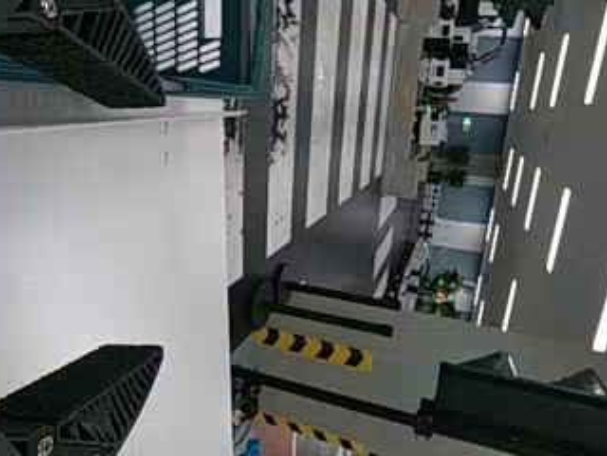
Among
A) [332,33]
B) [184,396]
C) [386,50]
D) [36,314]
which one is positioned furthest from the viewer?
[386,50]

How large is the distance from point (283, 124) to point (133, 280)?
7.520 feet

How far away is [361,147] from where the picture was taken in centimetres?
484.1

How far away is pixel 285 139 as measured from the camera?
2.747 m

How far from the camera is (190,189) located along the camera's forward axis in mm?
599

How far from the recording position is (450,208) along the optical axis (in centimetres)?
1415.8

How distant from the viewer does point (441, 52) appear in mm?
8210

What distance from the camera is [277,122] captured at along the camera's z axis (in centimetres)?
260.2

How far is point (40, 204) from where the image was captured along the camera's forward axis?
1.273 feet

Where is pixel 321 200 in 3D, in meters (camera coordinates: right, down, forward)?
(0.164, -0.247, 3.692)

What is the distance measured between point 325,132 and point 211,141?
2979mm

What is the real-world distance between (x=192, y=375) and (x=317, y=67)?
2.851 metres

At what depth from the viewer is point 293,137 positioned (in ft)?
9.439

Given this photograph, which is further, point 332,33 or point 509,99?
point 509,99

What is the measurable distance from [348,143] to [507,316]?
6038 mm

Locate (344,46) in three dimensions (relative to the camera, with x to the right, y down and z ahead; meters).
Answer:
(0.363, -1.611, 3.623)

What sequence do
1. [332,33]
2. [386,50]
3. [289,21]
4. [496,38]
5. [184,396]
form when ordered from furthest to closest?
[496,38] → [386,50] → [332,33] → [289,21] → [184,396]

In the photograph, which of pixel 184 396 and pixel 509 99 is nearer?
pixel 184 396

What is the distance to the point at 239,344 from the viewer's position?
2.599 m

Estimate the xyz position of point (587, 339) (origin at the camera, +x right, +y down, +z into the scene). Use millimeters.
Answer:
(2927, 1148, 4109)

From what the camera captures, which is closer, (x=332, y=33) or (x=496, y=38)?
(x=332, y=33)

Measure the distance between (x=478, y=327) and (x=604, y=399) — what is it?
149.5 centimetres

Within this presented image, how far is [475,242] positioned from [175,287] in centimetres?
1471.7
